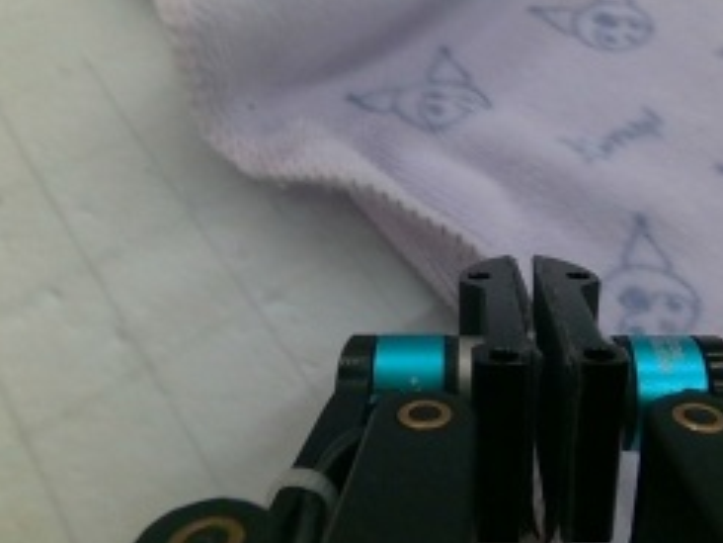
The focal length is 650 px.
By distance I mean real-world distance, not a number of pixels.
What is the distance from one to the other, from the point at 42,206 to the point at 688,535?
4.84 inches

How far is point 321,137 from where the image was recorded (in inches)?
4.59

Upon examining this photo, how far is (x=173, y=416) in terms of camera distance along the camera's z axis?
109 millimetres

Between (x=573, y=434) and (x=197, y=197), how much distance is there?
89mm

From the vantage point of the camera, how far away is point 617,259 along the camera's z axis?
10.5 cm

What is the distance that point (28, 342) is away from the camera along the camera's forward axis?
0.117 meters

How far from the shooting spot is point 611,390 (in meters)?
0.071

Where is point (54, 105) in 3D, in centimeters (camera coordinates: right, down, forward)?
(-6.3, -3.4, 14.5)

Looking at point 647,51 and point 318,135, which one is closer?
point 318,135

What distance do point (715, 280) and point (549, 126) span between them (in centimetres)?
4.4

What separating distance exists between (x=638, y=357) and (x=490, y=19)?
3.88 inches

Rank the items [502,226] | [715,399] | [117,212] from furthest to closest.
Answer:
[117,212] > [502,226] > [715,399]

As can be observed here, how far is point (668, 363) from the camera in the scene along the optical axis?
0.242 ft

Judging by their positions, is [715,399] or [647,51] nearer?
[715,399]

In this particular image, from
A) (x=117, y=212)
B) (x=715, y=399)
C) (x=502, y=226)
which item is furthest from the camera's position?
(x=117, y=212)

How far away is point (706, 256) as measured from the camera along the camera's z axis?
0.106 m

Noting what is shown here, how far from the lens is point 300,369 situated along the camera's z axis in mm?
113

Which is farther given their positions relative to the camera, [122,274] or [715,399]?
[122,274]

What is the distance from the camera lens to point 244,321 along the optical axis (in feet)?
0.386

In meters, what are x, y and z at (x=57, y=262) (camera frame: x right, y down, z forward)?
(-0.054, -0.002, 0.125)

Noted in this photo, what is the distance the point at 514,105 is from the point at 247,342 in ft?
0.230

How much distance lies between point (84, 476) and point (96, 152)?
65 mm

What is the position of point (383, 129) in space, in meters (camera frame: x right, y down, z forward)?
(0.005, -0.027, 0.124)
